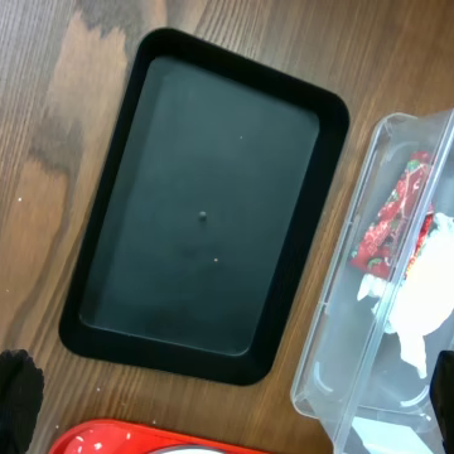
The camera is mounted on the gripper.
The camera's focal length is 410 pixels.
> Quick sanity check: is the black tray located at (228, 136) closer than 60 centimetres to the end effector tips?
Yep.
